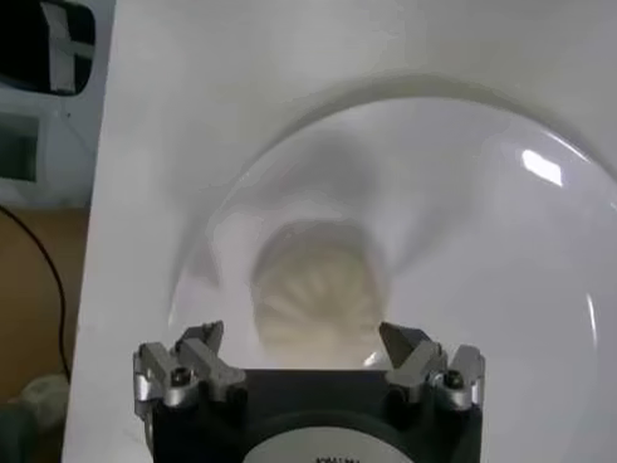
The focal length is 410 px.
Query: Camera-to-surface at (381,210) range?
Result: 26.6 cm
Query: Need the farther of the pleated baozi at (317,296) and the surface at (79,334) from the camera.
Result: The surface at (79,334)
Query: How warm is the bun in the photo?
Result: I can't tell the bun's temperature from a photo.
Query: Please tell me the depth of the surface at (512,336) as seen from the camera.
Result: 27.9 cm
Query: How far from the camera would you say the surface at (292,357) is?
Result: 22.9 cm
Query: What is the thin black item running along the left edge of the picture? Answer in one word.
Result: Cable
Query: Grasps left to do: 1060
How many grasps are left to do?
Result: 1060 grasps
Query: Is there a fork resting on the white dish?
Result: No, there isn't.
